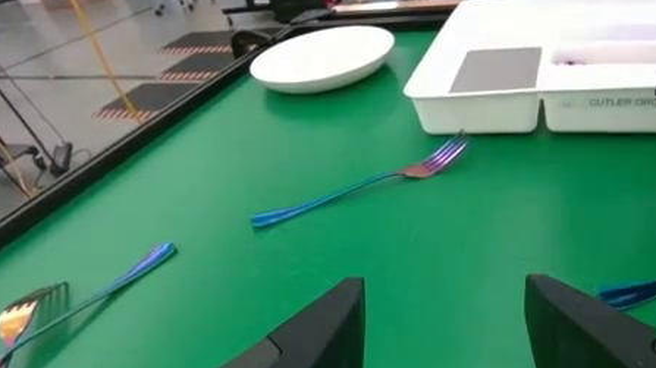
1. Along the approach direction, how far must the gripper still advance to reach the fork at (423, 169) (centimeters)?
About 32 centimeters
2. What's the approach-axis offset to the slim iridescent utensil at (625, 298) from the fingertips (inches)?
About 6 inches
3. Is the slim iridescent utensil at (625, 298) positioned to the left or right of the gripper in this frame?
Right
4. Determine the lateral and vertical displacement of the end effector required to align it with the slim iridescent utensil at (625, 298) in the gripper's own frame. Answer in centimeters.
12 centimeters right and 9 centimeters down
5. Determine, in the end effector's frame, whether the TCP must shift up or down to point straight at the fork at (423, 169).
Down
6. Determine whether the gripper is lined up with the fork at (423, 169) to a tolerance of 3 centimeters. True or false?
False
